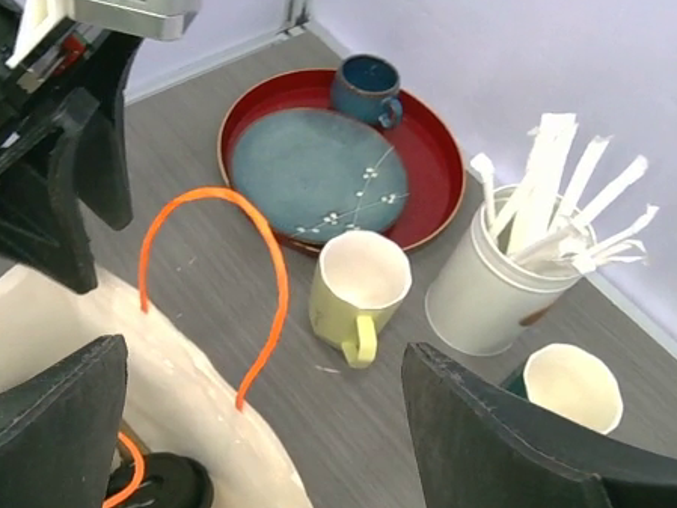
[request] How far to the left or right of where the gripper is pointing is the black lid? In cm, please.
[reply] 6 cm left.
[request] What's the depth to the black lid? In cm, please.
[reply] 38 cm.
